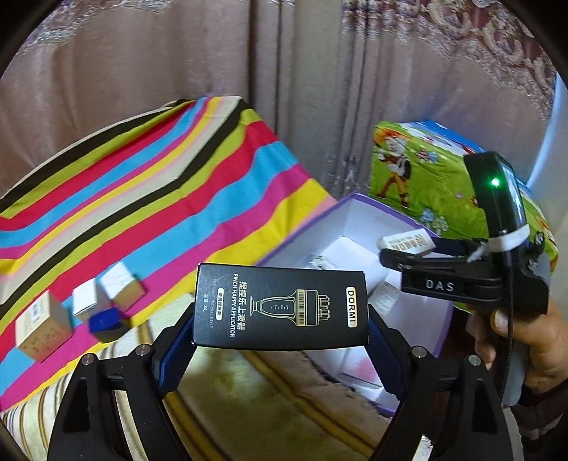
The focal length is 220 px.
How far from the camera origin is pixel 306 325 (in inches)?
3.45

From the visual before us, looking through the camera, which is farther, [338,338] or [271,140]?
[271,140]

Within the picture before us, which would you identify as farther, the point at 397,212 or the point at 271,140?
the point at 271,140

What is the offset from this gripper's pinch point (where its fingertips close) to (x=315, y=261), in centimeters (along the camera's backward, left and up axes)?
(-25.1, -6.2, 0.5)

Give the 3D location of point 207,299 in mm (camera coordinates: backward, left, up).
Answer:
(-87, 31, -23)

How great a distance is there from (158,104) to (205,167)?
39.5cm

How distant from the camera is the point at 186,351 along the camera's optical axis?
8.3 centimetres

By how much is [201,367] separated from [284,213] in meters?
0.242

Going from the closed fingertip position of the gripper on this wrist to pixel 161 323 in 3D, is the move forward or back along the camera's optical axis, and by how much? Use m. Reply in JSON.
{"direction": "forward", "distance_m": 0.025}

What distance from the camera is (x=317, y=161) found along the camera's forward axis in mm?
1029

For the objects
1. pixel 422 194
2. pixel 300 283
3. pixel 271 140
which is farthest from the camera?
pixel 422 194

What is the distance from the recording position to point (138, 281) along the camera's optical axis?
24.1cm

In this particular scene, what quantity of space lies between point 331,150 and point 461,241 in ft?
3.186

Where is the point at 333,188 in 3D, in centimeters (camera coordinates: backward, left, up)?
(-113.7, -29.0, 30.9)

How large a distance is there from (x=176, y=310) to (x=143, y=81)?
689 millimetres

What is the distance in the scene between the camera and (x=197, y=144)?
45.0 cm

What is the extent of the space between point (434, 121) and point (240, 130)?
1.035 meters

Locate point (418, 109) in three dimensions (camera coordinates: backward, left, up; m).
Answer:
(-0.722, -0.649, 0.638)

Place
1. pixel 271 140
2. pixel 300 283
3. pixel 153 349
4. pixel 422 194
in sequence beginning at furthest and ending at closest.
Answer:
pixel 422 194
pixel 271 140
pixel 300 283
pixel 153 349

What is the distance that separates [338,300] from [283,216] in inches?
9.19

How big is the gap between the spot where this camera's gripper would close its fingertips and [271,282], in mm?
41

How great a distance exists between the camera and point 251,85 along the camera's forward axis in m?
0.541

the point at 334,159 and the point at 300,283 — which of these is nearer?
the point at 300,283

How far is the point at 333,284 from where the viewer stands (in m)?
0.097

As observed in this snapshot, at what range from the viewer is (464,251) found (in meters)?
0.171

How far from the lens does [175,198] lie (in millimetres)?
373

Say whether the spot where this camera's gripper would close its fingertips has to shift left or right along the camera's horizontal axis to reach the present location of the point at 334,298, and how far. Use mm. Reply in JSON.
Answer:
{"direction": "right", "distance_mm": 25}
